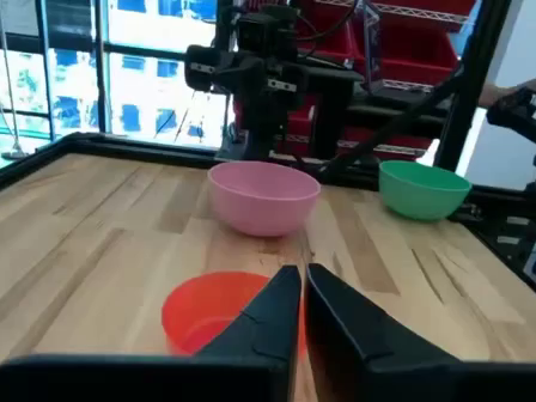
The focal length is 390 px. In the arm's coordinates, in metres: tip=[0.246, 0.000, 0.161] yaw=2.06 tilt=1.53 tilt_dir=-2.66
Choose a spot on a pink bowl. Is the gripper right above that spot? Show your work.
Pink bowl: at (275, 208)
Going straight down, the gripper lands: below the image
Error right in the image ≈ 0.017 m
Error up in the image ≈ 0.356 m
Image right, in the arm's axes = (cos(yaw), sin(yaw)) = (cos(2.06), sin(2.06)) = (-0.470, 0.883)
Image up, in the arm's axes = (-sin(yaw), cos(yaw)) = (-0.883, -0.470)
Move = error right × image right + error up × image up = 0.017 × (-0.470, 0.883) + 0.356 × (-0.883, -0.470) = (-0.322, -0.152) m
Target = tip + move = (0.246, 0.000) + (-0.322, -0.152) = (-0.076, -0.152) m
Distance to move = √((-0.322)² + (-0.152)²) = 0.356 m
Lined up (within 0.02 m)? 0.356 ≥ 0.02, so no
